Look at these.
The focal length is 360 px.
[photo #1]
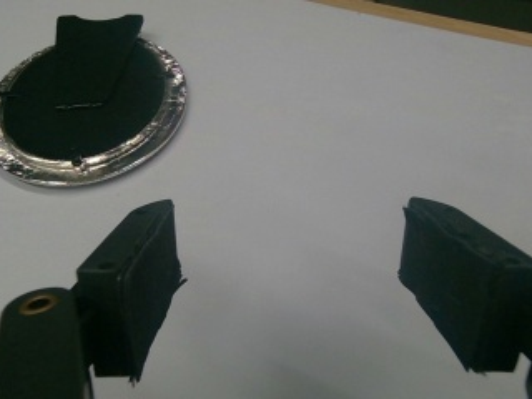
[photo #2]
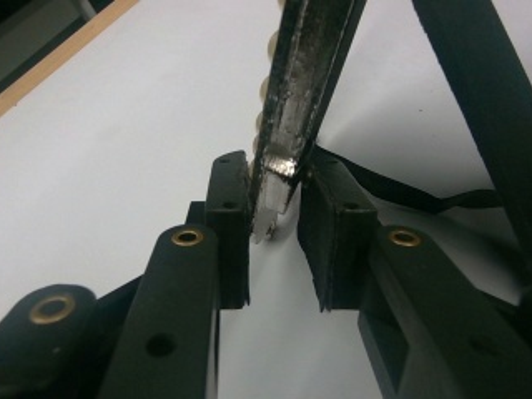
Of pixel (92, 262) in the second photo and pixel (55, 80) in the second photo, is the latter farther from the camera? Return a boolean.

true

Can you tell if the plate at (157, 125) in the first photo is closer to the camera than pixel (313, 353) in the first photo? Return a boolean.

false

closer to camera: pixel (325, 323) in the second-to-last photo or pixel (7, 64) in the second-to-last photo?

Of the two, pixel (325, 323) in the second-to-last photo and pixel (7, 64) in the second-to-last photo, the one nearest the camera is pixel (325, 323) in the second-to-last photo.

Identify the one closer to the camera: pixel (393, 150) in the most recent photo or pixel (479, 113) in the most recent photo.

Looking at pixel (393, 150) in the most recent photo and pixel (479, 113) in the most recent photo, what sits nearer the lens is pixel (479, 113) in the most recent photo.

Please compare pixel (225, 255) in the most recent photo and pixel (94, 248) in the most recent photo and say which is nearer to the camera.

When pixel (225, 255) in the most recent photo and pixel (94, 248) in the most recent photo are compared by distance to the camera, the closer is pixel (225, 255) in the most recent photo.

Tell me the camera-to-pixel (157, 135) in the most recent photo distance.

The distance from the camera to pixel (157, 135) in the most recent photo is 24.2 centimetres.

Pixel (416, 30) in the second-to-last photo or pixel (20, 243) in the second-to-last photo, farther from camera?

Out of pixel (416, 30) in the second-to-last photo and pixel (20, 243) in the second-to-last photo, the one further from the camera is pixel (416, 30) in the second-to-last photo.

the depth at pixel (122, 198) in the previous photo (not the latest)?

The z-distance from the camera to pixel (122, 198) in the previous photo (not the latest) is 18.7 centimetres.

